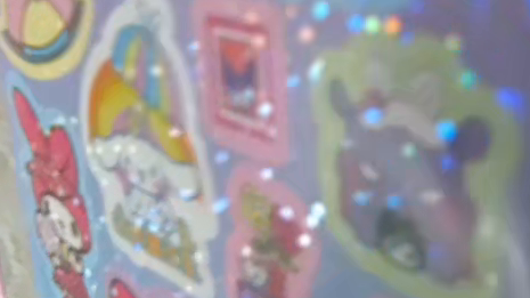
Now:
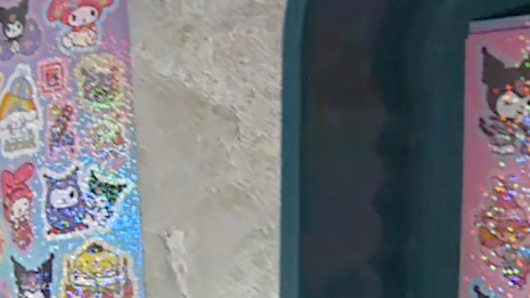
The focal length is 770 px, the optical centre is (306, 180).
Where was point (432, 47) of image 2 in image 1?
out of view
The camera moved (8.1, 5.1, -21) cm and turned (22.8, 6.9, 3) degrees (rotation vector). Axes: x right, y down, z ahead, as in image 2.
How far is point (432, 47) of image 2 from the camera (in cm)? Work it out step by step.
In image 1: out of view, so can't triangulate
Estimated depth ≈ 21.9 cm
